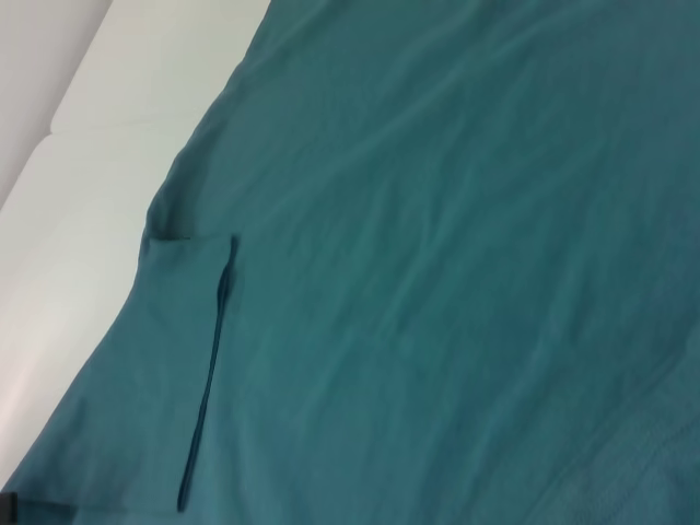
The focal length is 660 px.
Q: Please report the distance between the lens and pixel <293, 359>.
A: 388 mm
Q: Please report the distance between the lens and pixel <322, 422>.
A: 355 mm
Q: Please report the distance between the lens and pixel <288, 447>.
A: 361 mm
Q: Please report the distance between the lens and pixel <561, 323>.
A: 300 mm
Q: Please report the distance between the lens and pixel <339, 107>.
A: 470 mm
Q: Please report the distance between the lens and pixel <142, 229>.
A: 562 mm
